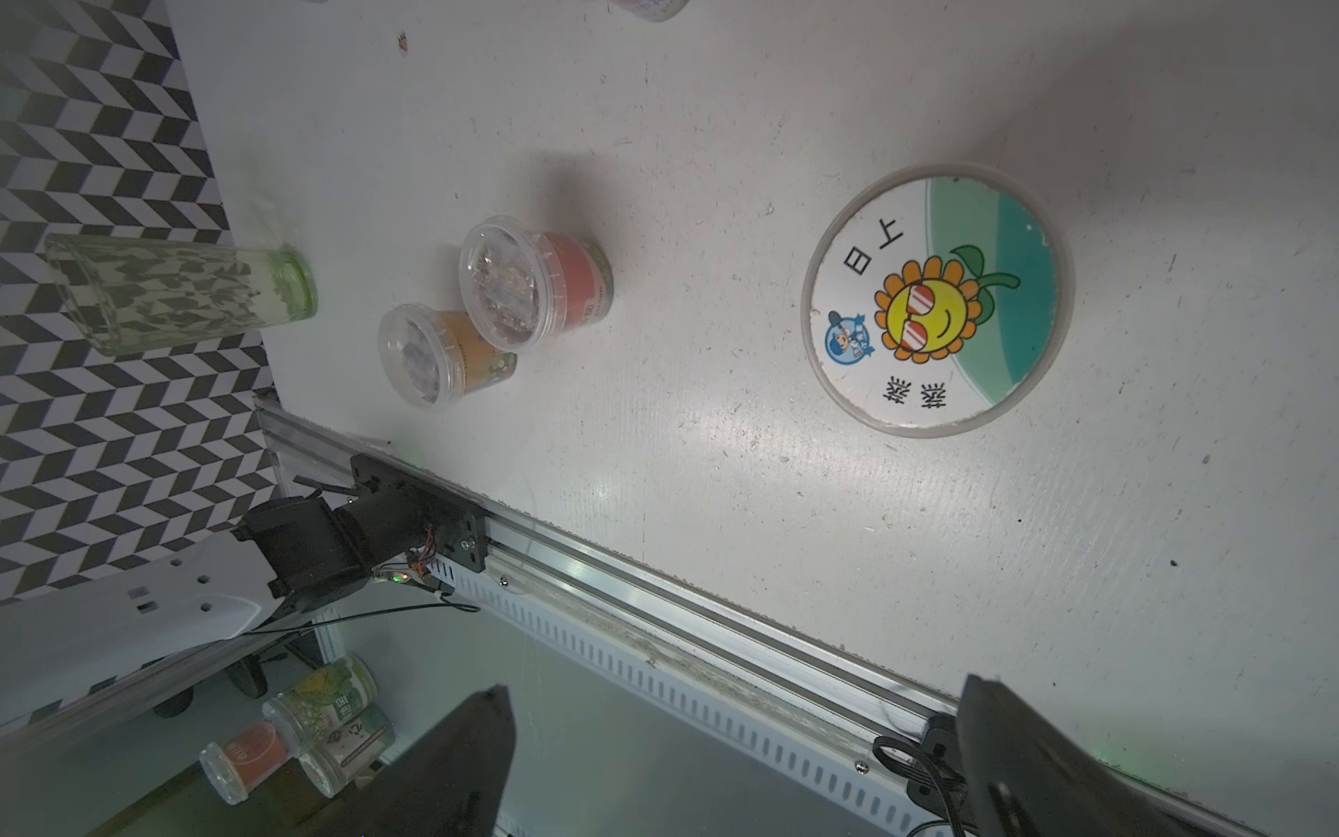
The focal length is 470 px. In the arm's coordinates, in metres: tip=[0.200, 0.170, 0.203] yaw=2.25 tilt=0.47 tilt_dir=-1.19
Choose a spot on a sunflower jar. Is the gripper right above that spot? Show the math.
Sunflower jar: pixel (939, 300)
Where the gripper would land: (857, 426)
Error right in the image ≈ 0.031 m
Error up in the image ≈ 0.069 m
Image right, in the arm's axes = (cos(yaw), sin(yaw)) = (cos(2.25), sin(2.25)) = (-0.628, 0.778)
Image up, in the arm's axes = (-sin(yaw), cos(yaw)) = (-0.778, -0.628)
Move = error right × image right + error up × image up = 0.031 × (-0.628, 0.778) + 0.069 × (-0.778, -0.628) = (-0.073, -0.019) m
New position = tip + move = (0.200, 0.170) + (-0.073, -0.019) = (0.127, 0.151) m
Length of the move = √((-0.073)² + (-0.019)²) = 0.075 m
Lined up (within 0.02 m)? 0.075 ≥ 0.02, so no
